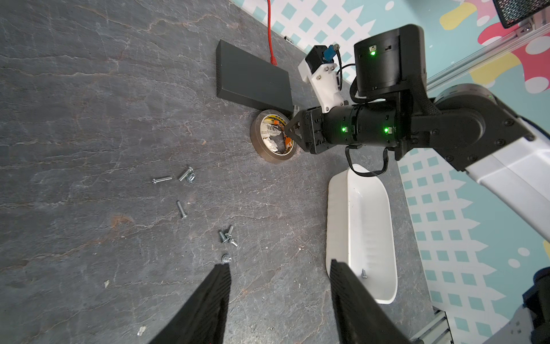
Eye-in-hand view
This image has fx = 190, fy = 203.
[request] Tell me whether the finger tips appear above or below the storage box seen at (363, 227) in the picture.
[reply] below
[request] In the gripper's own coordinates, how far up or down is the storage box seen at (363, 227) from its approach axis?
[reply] 252 mm down
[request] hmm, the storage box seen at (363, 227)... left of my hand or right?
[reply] right
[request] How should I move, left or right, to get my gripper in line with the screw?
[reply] left
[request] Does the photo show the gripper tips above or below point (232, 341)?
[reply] above
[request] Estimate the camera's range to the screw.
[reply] 270 mm
